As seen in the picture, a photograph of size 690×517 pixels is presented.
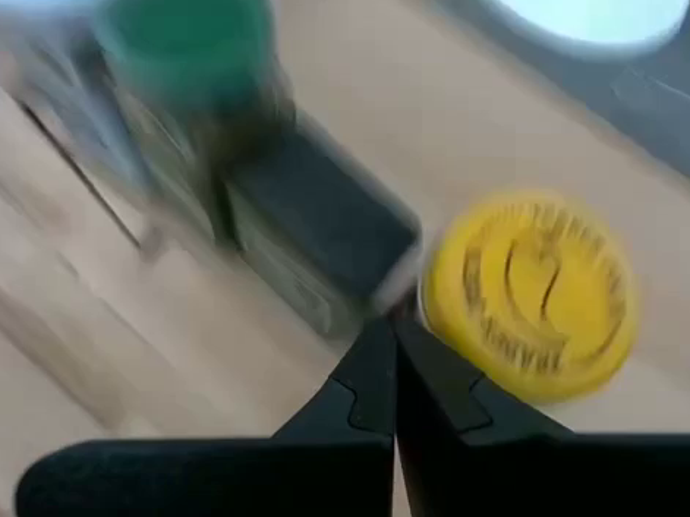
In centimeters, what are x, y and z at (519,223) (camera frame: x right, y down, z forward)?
(4.2, -0.8, 11.3)

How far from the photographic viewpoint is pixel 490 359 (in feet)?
0.33

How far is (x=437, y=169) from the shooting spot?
0.783 ft

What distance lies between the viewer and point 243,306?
352 millimetres

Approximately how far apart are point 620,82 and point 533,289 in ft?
5.88

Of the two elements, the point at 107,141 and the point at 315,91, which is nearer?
the point at 107,141

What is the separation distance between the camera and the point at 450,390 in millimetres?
70

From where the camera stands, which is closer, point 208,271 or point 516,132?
point 516,132

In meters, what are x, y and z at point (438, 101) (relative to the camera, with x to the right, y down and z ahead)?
(0.050, -0.083, 0.252)

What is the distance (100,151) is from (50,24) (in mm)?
74

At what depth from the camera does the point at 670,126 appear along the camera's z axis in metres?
1.52

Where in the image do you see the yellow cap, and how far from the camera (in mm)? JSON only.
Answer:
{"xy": [532, 292], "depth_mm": 107}

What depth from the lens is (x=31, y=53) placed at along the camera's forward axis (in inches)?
5.69

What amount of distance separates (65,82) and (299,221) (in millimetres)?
87

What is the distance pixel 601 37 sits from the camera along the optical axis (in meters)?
0.70

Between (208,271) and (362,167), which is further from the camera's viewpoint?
(208,271)

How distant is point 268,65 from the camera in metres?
0.12

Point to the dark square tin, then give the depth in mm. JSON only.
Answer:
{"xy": [315, 226], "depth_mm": 133}

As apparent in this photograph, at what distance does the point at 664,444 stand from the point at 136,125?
148 millimetres
